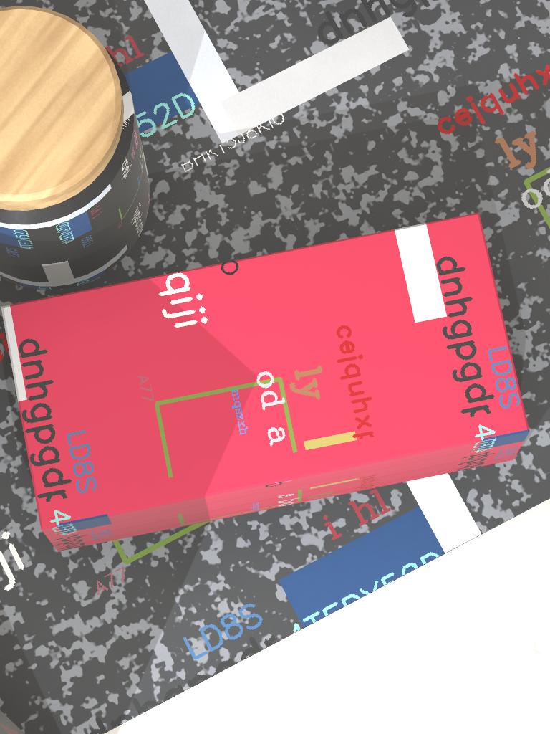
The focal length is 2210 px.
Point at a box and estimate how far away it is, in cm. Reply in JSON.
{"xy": [264, 382], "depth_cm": 81.8}
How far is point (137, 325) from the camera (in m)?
0.822
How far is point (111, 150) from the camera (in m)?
0.784
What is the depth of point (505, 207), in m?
0.896
